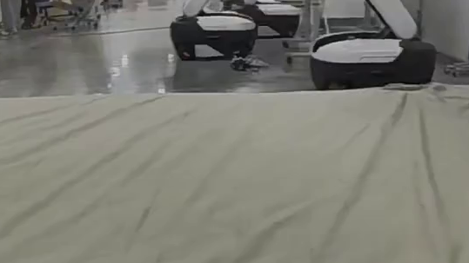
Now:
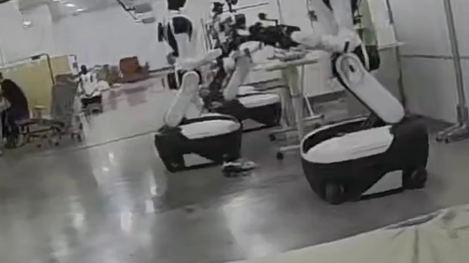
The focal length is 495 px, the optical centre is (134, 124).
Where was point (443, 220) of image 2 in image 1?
[433, 90]
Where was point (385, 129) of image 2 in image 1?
[396, 42]
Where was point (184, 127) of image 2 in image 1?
[201, 18]
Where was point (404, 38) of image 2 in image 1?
out of view
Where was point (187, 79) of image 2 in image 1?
out of view
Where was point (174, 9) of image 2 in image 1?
out of view
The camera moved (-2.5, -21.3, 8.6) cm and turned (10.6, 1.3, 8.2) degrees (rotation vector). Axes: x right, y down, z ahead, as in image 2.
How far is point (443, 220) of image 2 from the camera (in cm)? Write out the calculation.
In image 1: (433, 90)
Lens distortion: too large to triangulate
Estimated depth ≈ 101.8 cm
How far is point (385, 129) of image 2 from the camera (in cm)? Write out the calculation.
In image 1: (396, 42)
Lens distortion: too large to triangulate
Estimated depth ≈ 249.3 cm
